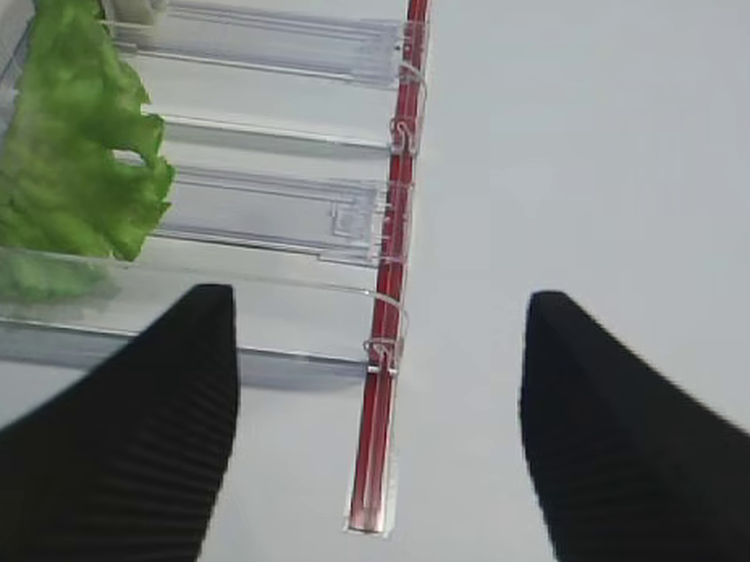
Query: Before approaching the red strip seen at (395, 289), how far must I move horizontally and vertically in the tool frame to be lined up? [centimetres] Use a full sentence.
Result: Aligning the claw with the red strip seen at (395, 289) in the gripper frame takes 0.3 centimetres right and 9.6 centimetres down.
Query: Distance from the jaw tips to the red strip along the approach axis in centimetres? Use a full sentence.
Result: The approach-axis offset between the TCP and the red strip is 17.4 centimetres.
